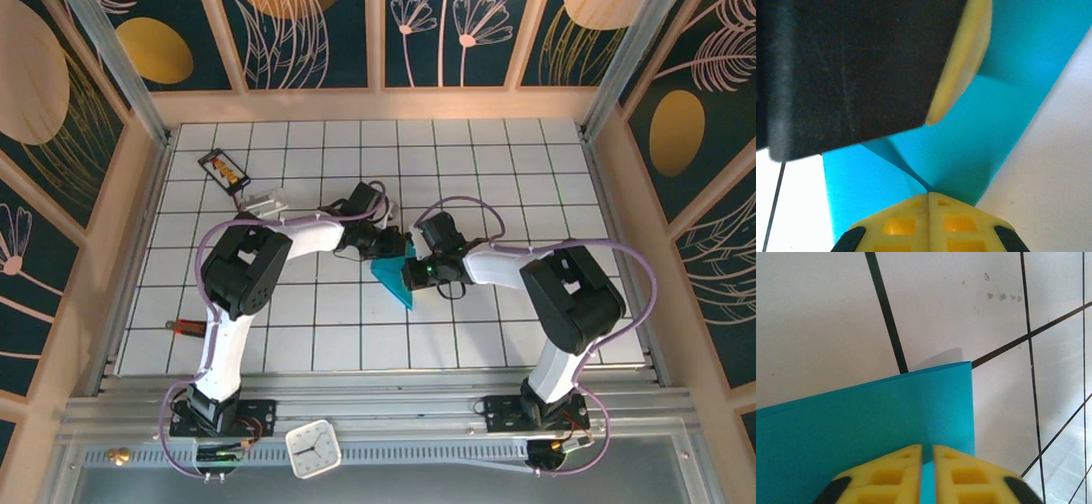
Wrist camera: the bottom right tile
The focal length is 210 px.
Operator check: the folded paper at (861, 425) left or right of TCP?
left

